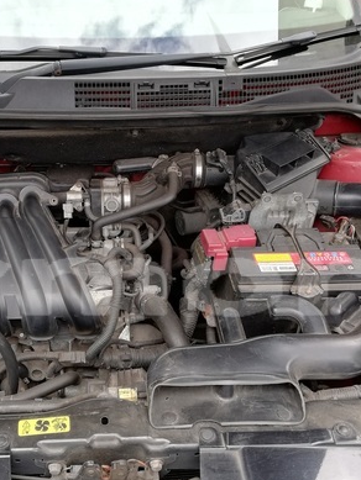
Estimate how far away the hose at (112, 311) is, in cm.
98.0
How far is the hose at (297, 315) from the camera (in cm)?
99.0
